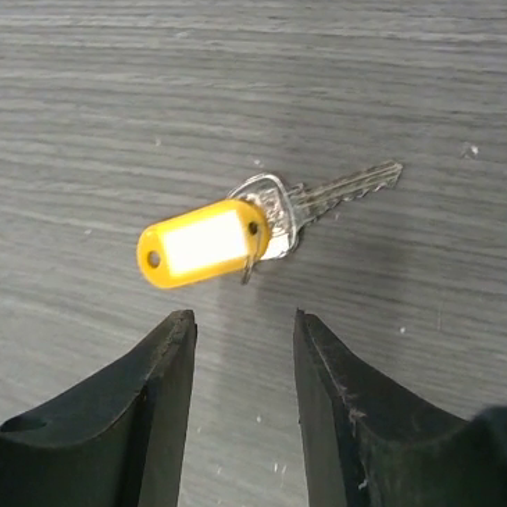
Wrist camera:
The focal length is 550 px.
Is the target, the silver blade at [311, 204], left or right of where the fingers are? right
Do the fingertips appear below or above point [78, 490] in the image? above
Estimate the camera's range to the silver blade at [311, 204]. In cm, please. 15.9
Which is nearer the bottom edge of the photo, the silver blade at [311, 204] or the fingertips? the fingertips
